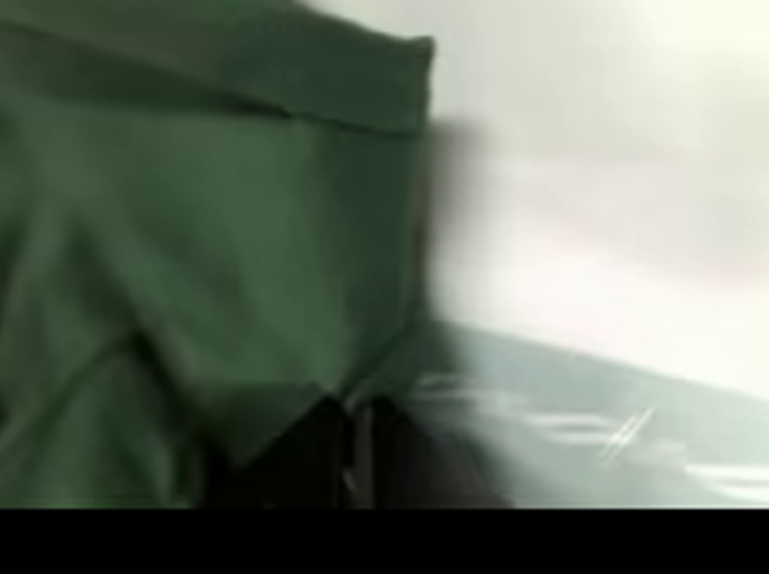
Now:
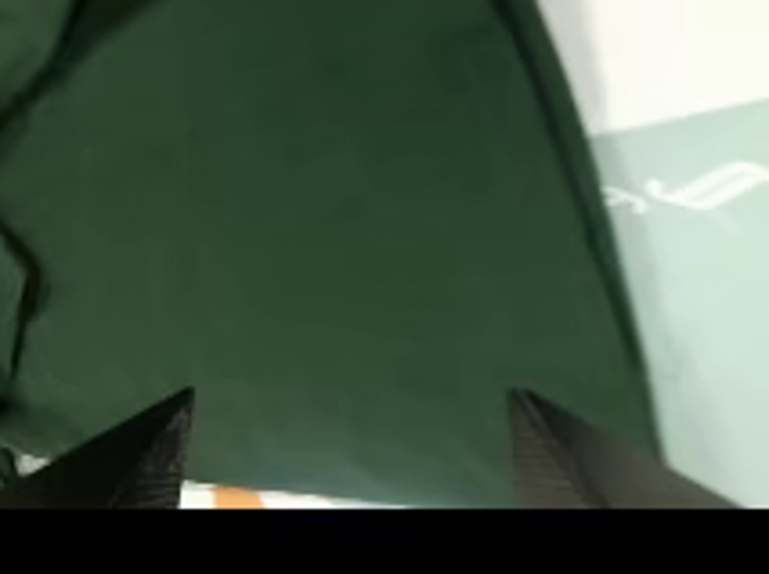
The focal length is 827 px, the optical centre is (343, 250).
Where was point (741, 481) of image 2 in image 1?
out of view
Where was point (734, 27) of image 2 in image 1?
out of view
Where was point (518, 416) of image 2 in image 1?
on the gripper
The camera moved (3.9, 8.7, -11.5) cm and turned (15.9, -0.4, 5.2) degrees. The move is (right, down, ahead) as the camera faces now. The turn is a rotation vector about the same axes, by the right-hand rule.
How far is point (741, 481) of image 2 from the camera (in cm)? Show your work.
Same point in image 1: out of view, so can't triangulate
Depth by eye ≈ 23.2 cm
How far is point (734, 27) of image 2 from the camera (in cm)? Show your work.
Same point in image 1: out of view, so can't triangulate
Depth by eye ≈ 20.0 cm
